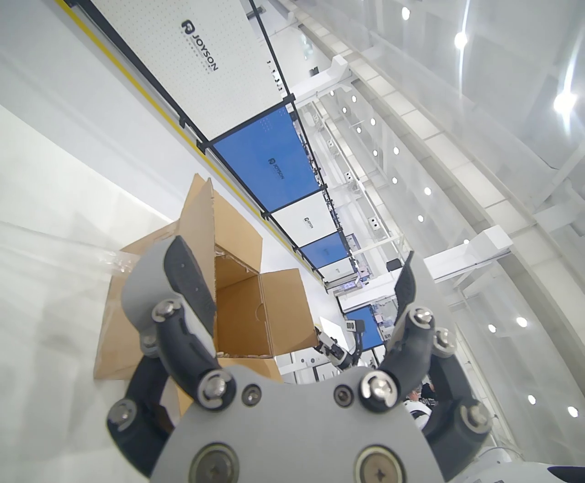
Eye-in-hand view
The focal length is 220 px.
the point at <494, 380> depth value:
5.4 metres
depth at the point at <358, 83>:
6.7 metres
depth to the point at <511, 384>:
5.3 metres
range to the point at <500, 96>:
4.0 metres
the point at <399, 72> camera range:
5.9 metres
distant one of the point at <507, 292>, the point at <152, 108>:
The point at <507, 292>
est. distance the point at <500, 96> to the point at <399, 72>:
2.9 metres
